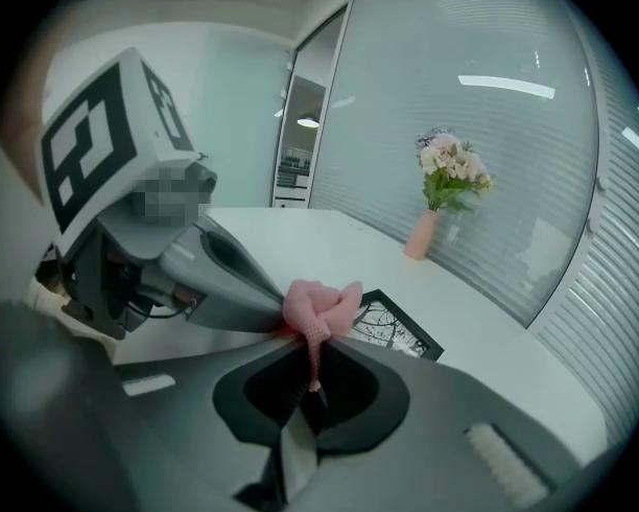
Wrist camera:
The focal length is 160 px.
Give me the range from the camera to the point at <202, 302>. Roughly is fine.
About 70 millimeters from the camera.
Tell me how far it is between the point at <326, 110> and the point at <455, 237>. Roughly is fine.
approx 903 millimeters
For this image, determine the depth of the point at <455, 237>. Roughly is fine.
Looks like 345 millimeters.
